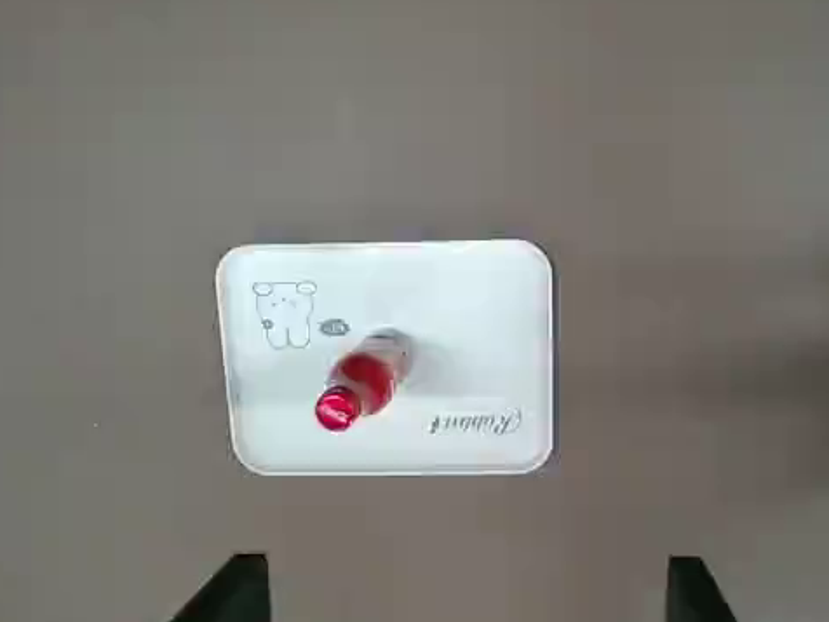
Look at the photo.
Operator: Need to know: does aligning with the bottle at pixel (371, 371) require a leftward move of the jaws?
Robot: Yep.
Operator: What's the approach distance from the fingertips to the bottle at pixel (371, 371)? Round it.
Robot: Around 0.35 meters forward.
